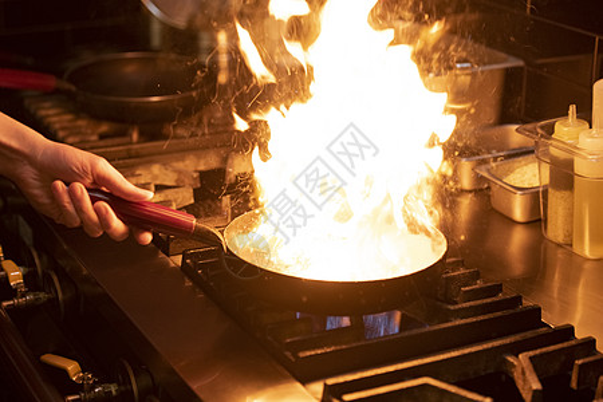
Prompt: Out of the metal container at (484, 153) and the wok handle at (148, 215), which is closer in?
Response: the wok handle

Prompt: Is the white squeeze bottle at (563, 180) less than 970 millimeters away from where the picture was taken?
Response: no

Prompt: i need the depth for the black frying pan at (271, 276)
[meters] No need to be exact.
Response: about 1.57 meters

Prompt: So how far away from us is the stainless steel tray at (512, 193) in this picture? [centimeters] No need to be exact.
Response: about 190 centimeters

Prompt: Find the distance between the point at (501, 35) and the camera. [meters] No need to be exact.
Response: about 2.21 meters

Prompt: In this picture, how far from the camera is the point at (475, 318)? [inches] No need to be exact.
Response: about 62 inches

